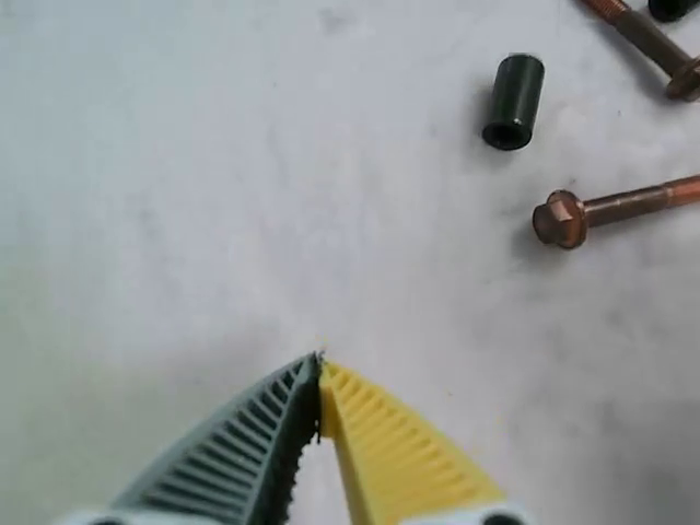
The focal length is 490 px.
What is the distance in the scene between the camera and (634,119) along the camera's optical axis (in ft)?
0.634

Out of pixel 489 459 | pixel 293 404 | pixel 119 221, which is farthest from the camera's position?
pixel 119 221

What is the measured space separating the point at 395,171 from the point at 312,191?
0.033 m

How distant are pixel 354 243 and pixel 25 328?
11.5 centimetres

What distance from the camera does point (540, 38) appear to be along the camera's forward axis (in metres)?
0.212

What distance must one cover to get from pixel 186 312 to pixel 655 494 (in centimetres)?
15.4

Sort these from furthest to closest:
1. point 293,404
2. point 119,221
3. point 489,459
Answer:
point 119,221 > point 489,459 > point 293,404

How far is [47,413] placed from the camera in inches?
6.12

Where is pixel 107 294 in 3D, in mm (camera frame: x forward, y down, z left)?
(170, 11, 84)

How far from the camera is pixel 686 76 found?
191 millimetres

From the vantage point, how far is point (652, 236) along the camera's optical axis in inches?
6.83

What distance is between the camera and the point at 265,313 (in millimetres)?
165

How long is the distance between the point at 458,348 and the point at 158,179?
4.95 inches

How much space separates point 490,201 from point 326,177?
0.061 meters

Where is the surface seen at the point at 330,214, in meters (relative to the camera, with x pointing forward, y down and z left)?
(0.179, -0.018, 0.008)

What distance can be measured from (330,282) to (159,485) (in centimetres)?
9.6

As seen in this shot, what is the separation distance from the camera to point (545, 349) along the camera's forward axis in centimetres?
15.9

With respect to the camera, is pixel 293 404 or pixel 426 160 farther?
pixel 426 160

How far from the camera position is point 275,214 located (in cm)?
18.0

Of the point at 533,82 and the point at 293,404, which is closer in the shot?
the point at 293,404

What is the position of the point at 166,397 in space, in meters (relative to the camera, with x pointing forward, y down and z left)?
(0.156, 0.042, 0.058)

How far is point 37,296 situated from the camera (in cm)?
17.0

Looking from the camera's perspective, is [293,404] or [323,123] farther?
[323,123]
